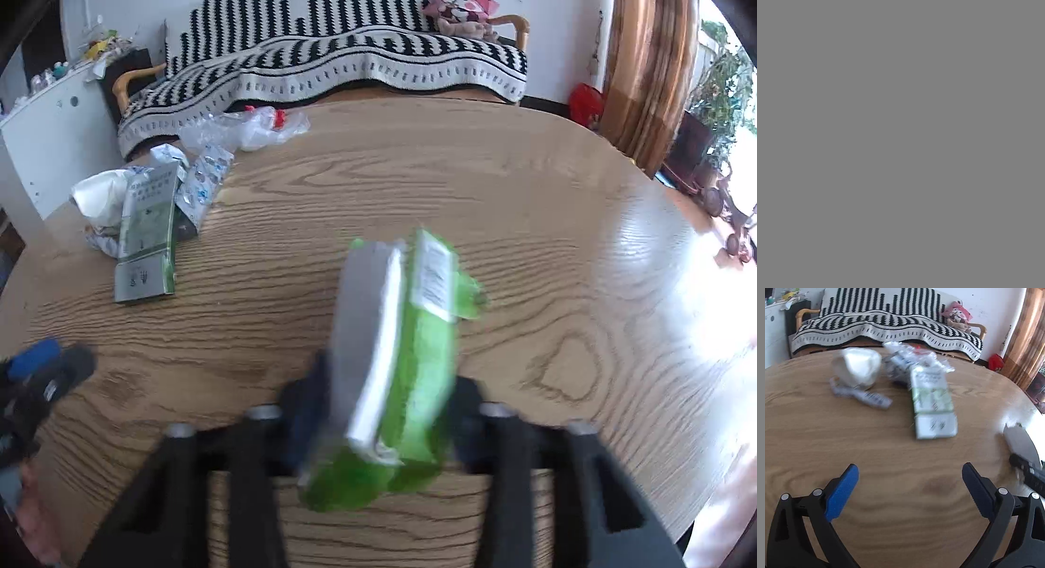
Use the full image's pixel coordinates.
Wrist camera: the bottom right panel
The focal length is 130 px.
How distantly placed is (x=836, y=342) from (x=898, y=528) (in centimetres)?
104.8

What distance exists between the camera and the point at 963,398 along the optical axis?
240 mm

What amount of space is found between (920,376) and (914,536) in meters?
0.190

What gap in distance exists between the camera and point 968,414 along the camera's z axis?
0.213 metres

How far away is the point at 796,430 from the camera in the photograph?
13.8cm

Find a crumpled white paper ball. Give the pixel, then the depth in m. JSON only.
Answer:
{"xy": [859, 367], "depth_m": 0.164}

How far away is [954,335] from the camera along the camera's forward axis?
81.7 centimetres

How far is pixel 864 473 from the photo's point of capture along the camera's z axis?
0.416 ft

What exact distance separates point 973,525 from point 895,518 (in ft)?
0.291

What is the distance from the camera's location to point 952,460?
15.3 cm

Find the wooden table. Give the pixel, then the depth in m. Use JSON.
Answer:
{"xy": [801, 428], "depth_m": 0.141}

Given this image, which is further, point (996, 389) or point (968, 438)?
point (996, 389)

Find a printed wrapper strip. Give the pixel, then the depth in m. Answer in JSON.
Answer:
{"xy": [865, 397], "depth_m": 0.180}

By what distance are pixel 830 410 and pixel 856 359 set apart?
0.263 ft

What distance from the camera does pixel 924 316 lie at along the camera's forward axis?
1.020m

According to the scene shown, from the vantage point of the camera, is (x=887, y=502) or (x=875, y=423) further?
(x=875, y=423)

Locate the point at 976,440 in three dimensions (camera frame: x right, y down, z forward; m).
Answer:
(0.109, 0.019, 0.179)

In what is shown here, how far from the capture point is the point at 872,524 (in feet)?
0.317

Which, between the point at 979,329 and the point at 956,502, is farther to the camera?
the point at 979,329

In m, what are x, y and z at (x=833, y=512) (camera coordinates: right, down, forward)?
(-0.043, 0.050, 0.059)
